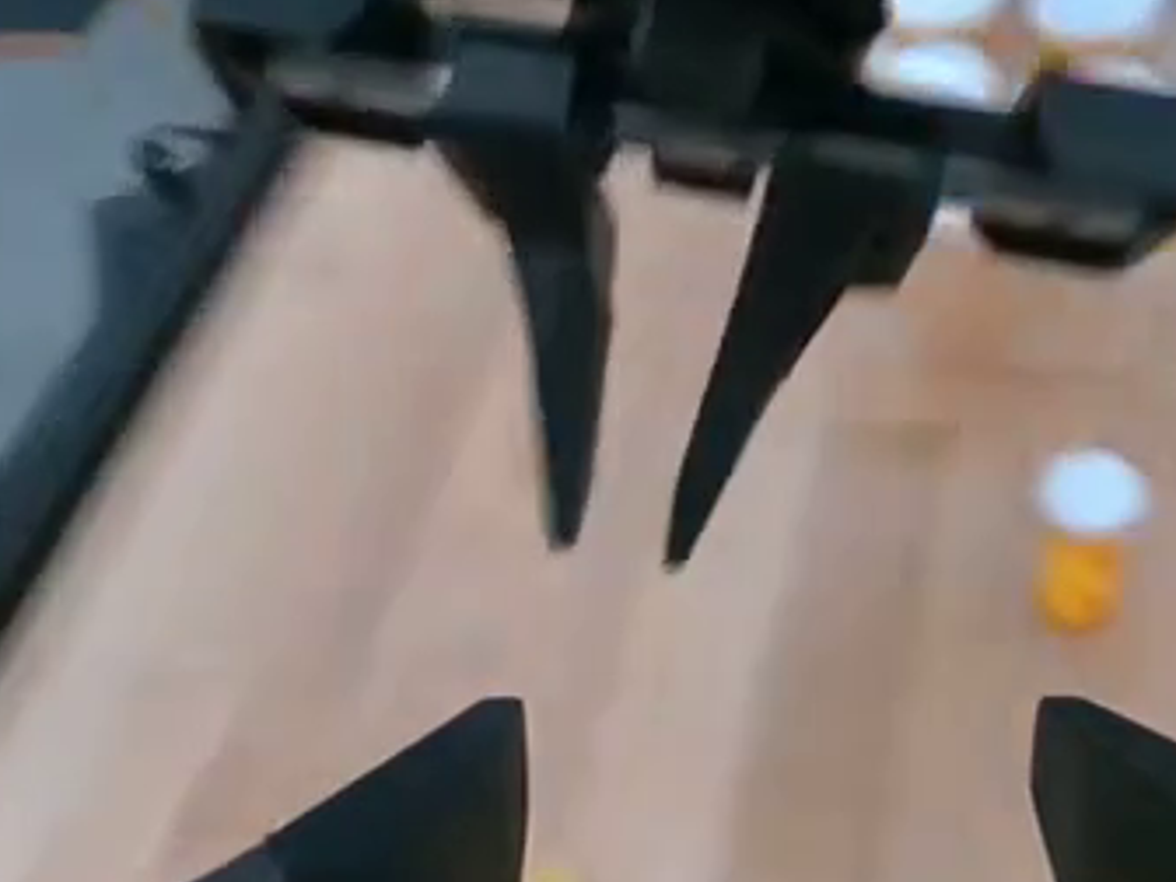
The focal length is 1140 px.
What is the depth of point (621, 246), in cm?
48.6
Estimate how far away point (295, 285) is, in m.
0.518
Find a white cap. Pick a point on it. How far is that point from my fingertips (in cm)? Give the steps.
Where the fingertips would meet: at (789, 757), depth ~ 11.0 cm
White cap: at (1090, 495), depth ~ 30.5 cm
Ahead = object depth - fingertip depth = 30.5 - 11.0 = 19.5 cm
Right of the fingertips ~ 9.9 cm
Down from the fingertips ~ -3.6 cm
Straight-line distance = sqrt(ahead**2 + right**2 + down**2) = sqrt(19.5**2 + 9.9**2 + (-3.6)**2) = 22.2 cm
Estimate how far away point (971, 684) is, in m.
0.349
